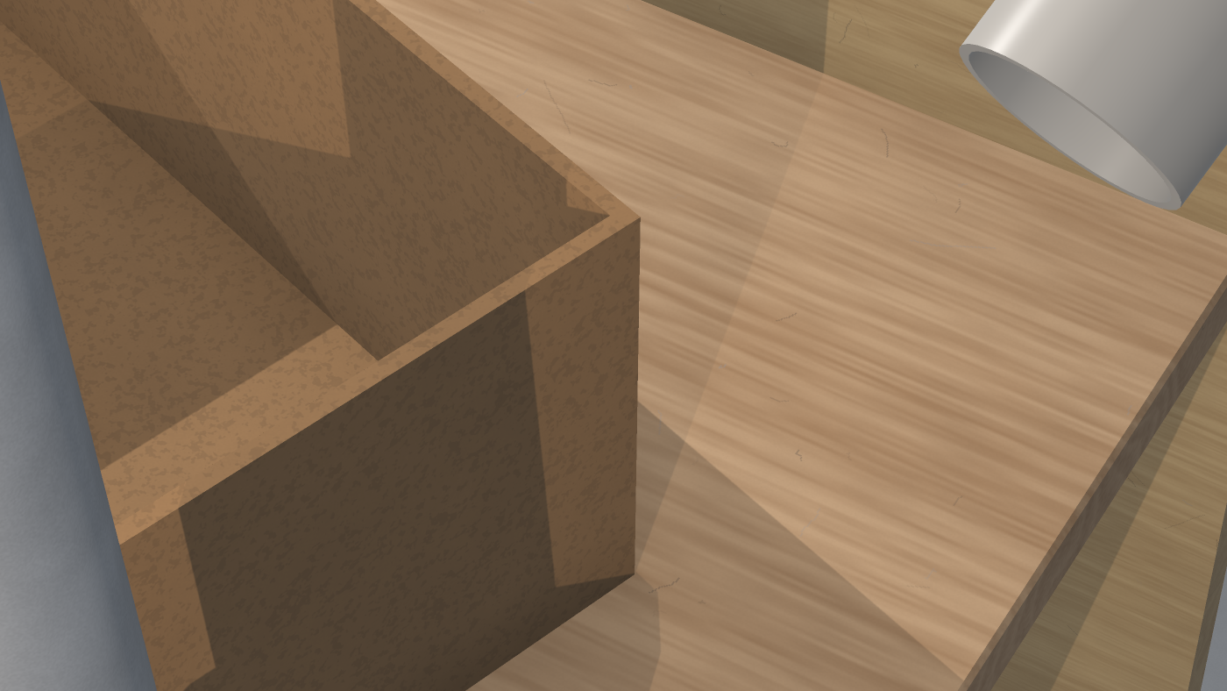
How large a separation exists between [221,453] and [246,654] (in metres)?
0.175

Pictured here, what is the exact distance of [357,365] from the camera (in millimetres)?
1252

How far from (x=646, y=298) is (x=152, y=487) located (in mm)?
190

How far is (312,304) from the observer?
1.271m

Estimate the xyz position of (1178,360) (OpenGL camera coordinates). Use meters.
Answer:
(0.198, -0.005, -1.262)

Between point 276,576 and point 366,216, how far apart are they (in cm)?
19.0

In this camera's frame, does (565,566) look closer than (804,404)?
Yes

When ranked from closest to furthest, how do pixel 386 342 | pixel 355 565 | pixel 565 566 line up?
1. pixel 355 565
2. pixel 565 566
3. pixel 386 342

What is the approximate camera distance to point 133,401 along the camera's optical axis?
4.070ft

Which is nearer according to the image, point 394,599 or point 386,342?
point 394,599

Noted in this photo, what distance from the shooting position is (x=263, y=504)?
1.021m

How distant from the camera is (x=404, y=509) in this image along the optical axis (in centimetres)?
107.3

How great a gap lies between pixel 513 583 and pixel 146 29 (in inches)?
10.17

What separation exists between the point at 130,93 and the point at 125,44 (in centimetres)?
2.5

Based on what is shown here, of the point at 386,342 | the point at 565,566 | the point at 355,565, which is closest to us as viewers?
the point at 355,565

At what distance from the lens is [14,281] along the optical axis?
2.110ft

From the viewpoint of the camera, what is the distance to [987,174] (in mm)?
1321

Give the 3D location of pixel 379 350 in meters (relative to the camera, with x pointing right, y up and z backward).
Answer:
(-0.081, -0.002, -1.248)

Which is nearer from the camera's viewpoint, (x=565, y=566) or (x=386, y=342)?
(x=565, y=566)

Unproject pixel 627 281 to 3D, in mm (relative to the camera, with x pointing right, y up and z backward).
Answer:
(4, 19, -1085)

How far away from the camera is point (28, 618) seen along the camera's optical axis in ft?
2.299

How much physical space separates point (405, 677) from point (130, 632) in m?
0.397

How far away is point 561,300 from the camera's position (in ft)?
3.496
